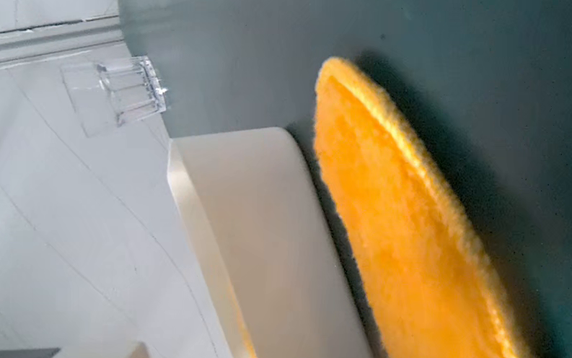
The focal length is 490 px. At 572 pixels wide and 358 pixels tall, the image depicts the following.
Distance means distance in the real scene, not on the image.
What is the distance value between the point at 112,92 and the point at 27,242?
0.295 meters

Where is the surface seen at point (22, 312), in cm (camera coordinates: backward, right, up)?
(-84.2, -35.5, -17.9)

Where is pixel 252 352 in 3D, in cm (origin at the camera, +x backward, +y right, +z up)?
(-16.8, -0.9, -5.3)

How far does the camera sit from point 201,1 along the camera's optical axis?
28.4 cm

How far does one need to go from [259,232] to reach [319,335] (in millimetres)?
41

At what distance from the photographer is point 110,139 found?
2.791ft

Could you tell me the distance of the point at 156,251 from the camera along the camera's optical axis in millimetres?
855

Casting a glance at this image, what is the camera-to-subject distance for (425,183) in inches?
3.96

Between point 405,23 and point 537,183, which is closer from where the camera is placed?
point 537,183

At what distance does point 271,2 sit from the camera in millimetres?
180

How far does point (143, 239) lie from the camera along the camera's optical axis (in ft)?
2.800

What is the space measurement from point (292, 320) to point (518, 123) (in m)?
0.119

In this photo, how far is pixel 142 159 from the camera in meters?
0.854

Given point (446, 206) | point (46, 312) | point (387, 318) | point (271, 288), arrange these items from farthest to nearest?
point (46, 312), point (271, 288), point (387, 318), point (446, 206)

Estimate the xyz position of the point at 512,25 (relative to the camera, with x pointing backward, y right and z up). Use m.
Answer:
(-0.072, 0.036, 0.024)

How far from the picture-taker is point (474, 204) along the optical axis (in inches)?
3.77

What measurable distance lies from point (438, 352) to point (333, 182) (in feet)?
0.188

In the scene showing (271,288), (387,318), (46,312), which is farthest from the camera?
(46,312)

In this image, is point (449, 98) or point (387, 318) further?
point (387, 318)

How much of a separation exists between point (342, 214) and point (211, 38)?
170 millimetres

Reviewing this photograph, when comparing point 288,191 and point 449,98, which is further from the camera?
point 288,191

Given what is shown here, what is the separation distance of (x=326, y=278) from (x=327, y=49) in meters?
0.083

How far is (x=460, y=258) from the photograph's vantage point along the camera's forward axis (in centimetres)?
9.4
